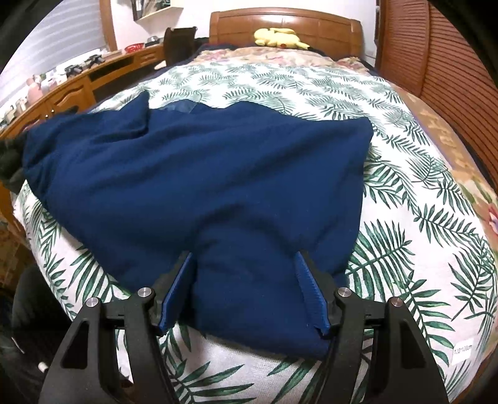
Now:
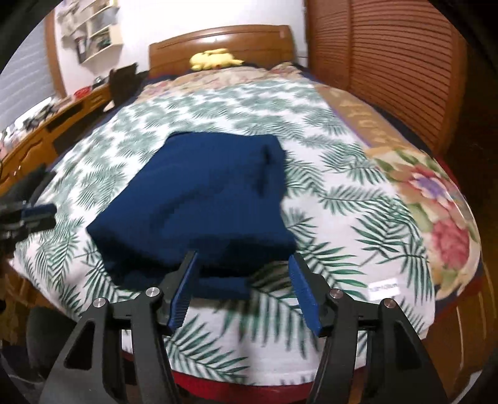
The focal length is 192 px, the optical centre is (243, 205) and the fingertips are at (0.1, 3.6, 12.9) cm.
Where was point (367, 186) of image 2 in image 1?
[459, 216]
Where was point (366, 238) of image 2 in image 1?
[460, 283]
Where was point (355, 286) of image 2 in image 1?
[444, 346]
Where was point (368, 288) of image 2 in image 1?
[453, 350]
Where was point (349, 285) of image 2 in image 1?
[438, 344]
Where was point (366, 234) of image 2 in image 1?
[460, 278]
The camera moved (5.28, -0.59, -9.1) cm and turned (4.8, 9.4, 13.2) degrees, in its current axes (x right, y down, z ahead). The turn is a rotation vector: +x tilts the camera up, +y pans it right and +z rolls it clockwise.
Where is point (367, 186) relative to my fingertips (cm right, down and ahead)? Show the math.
Same point in image 1: (459, 216)
Lens distortion: too large to triangulate
Depth by eye ≈ 25.6 cm
Right of the camera ≈ 19.6 cm
Down from the camera ≈ -2.9 cm
From the fingertips = (right, down, depth) − fingertips = (19.6, -2.9, 25.6) − (0.1, 3.6, 12.9) = (19.5, -6.5, 12.7) cm
Between the fingers? no
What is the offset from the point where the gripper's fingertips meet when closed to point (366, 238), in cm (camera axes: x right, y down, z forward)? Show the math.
Same point in image 1: (460, 283)
Lens distortion: too large to triangulate
Depth by eye ≈ 19.4 cm
Right of the camera ≈ 14.7 cm
Down from the camera ≈ 4.0 cm
From the fingertips = (right, down, depth) − fingertips = (14.7, 4.0, 19.4) − (0.1, 3.6, 12.9) = (14.6, 0.4, 6.5) cm
Between the fingers? no
